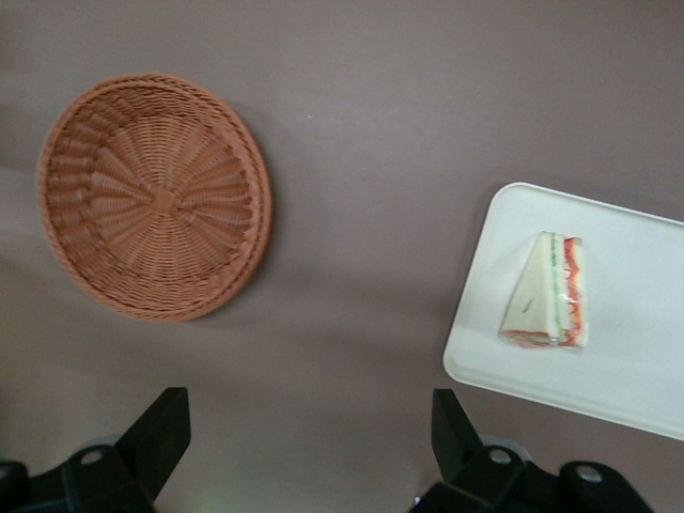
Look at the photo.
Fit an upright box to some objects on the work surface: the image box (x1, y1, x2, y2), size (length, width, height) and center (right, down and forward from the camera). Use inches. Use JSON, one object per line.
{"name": "round wicker basket", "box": [37, 74, 271, 322], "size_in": [11.1, 11.1, 2.2], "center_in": [-8.8, -2.7, 20.4]}

